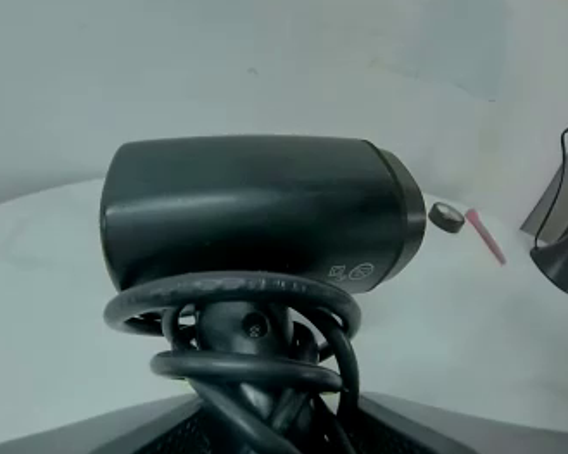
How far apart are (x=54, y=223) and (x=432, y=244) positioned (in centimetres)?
42.1

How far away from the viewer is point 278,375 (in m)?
0.076

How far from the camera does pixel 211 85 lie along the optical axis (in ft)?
0.940

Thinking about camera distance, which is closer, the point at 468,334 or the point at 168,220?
the point at 168,220

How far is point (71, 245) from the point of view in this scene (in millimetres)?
201

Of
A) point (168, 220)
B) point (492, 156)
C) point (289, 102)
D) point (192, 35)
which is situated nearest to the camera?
point (168, 220)

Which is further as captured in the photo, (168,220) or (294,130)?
(294,130)

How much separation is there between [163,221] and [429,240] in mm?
299

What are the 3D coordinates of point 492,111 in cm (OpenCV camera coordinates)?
(39.0, -23.2, 40.6)

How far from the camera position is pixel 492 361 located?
173 mm

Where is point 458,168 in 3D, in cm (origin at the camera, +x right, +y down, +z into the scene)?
(34.0, -12.4, 46.0)

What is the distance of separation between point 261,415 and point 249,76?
0.328m

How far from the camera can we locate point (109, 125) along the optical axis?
10.68 inches

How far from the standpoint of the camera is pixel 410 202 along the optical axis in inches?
4.20

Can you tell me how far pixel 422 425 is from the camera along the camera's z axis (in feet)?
0.207

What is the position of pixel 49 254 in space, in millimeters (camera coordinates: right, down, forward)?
(-213, 18, 188)

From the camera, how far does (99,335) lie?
0.144 meters

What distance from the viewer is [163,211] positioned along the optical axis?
0.088 metres

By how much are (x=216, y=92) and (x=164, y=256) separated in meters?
0.267

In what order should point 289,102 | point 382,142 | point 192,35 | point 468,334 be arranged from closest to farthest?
point 468,334, point 192,35, point 289,102, point 382,142

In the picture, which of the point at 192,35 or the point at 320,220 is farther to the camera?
the point at 192,35

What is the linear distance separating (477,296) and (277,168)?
264 millimetres

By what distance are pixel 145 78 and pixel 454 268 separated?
0.404 m
